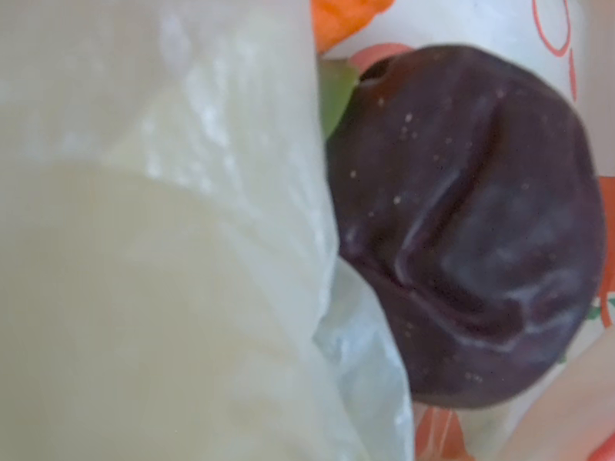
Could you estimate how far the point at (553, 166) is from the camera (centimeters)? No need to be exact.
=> 9
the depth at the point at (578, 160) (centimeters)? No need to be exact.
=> 9
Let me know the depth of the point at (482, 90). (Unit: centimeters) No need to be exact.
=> 9
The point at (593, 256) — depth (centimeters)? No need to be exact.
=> 9
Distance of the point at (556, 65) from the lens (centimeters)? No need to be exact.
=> 18
